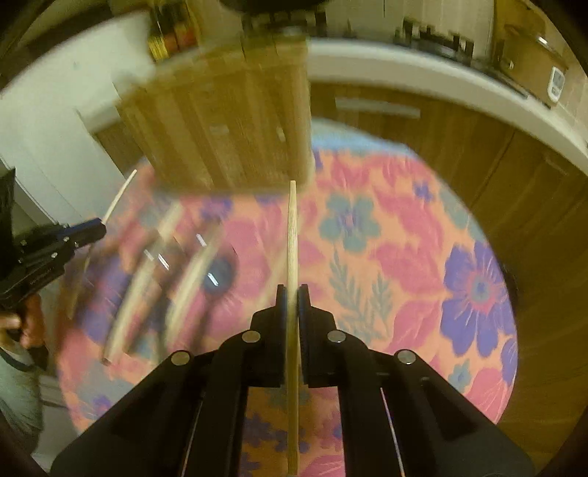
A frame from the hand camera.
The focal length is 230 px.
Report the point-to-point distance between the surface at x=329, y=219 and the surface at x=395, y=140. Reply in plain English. As the crow flies, the surface at x=329, y=219 to the surface at x=395, y=140 is 260 mm.
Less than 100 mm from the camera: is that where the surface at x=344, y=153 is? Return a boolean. false
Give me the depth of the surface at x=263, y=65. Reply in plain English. From the viewpoint of this photo, the surface at x=263, y=65 is 116 mm away.
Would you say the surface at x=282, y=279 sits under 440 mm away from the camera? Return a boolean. true
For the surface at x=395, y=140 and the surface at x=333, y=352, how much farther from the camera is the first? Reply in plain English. Subtracting the depth of the surface at x=333, y=352 from that of the surface at x=395, y=140 gives 279 mm.
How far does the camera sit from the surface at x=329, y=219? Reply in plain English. The camera is separated from the surface at x=329, y=219 by 216 mm.
